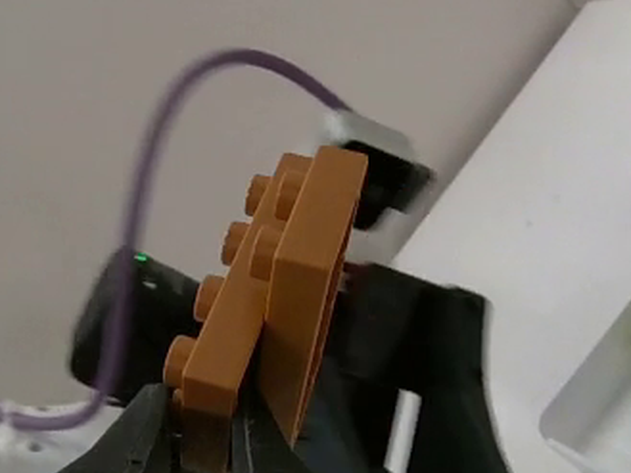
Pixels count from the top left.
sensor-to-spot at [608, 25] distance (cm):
82
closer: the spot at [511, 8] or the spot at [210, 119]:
spot at [210, 119]
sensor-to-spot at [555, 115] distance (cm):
79
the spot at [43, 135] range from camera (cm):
69
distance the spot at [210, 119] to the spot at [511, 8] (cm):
36
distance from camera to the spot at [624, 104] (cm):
72
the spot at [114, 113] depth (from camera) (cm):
72
